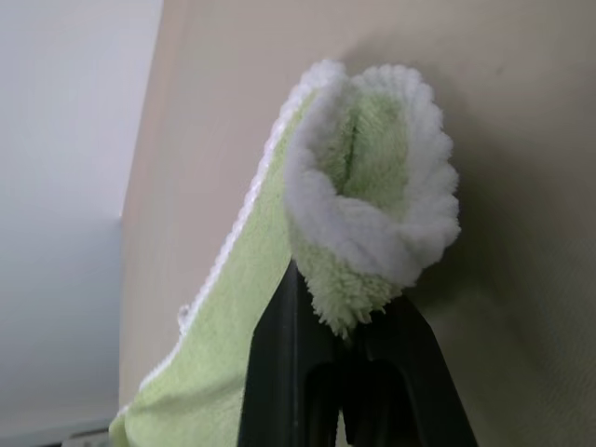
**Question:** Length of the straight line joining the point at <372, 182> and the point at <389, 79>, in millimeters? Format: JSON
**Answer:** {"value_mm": 26}

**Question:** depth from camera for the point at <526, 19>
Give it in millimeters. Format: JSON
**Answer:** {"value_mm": 75}

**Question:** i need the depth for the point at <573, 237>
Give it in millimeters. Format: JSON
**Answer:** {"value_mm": 67}

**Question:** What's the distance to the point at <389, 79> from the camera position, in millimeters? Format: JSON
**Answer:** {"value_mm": 86}

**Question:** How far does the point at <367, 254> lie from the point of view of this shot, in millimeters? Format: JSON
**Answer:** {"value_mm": 60}

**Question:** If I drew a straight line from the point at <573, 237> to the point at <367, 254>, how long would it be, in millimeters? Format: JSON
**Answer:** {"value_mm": 40}

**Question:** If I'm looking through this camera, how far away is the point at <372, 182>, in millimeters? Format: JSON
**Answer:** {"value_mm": 82}

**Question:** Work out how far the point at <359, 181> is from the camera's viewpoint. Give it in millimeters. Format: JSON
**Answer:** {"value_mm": 85}

